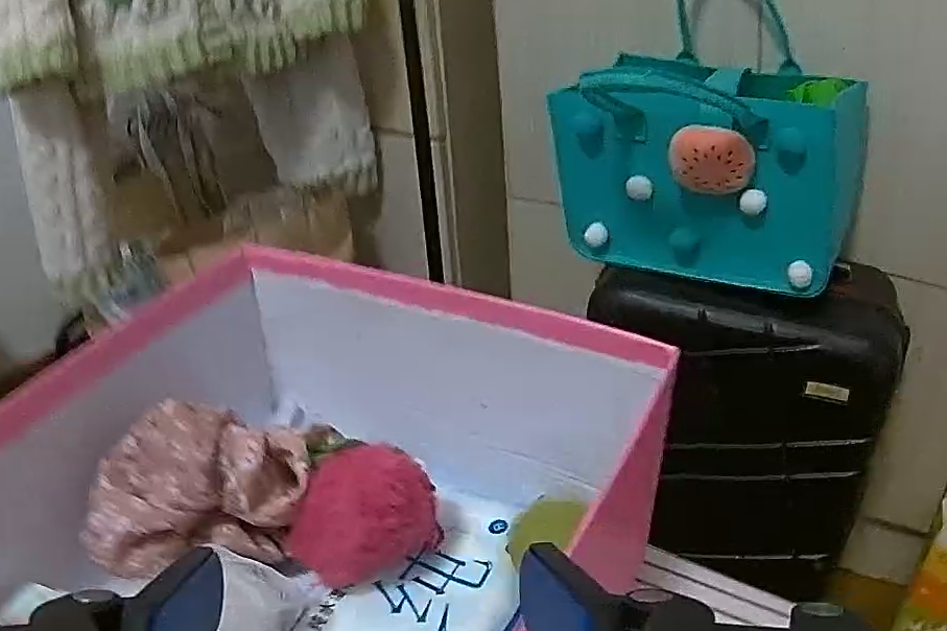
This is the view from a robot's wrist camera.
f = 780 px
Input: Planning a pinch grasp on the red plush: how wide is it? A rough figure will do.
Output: Approx. 0.06 metres
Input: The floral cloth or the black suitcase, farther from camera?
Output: The black suitcase
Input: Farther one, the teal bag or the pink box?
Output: The teal bag
